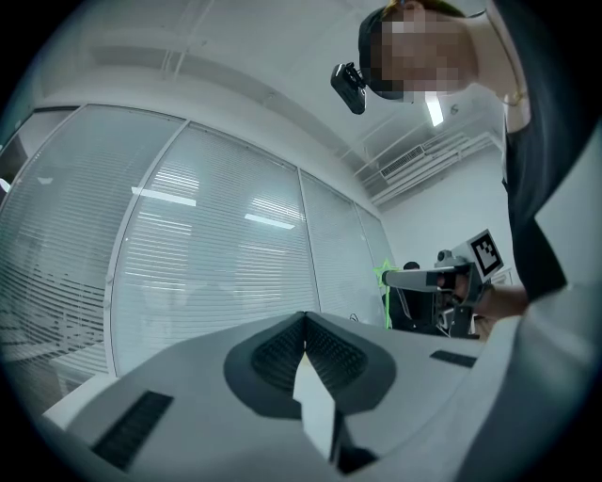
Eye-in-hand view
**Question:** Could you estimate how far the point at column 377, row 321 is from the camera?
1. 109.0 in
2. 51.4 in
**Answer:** 2. 51.4 in

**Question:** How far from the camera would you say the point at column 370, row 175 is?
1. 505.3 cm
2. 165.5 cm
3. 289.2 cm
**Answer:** 3. 289.2 cm

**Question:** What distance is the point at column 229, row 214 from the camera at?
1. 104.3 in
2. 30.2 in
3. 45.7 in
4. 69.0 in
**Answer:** 2. 30.2 in

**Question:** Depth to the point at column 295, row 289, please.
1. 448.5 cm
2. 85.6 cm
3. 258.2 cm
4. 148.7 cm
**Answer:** 2. 85.6 cm

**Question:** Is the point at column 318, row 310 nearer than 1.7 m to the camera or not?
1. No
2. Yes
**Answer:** 2. Yes

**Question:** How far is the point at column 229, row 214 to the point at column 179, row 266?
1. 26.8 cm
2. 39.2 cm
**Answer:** 2. 39.2 cm

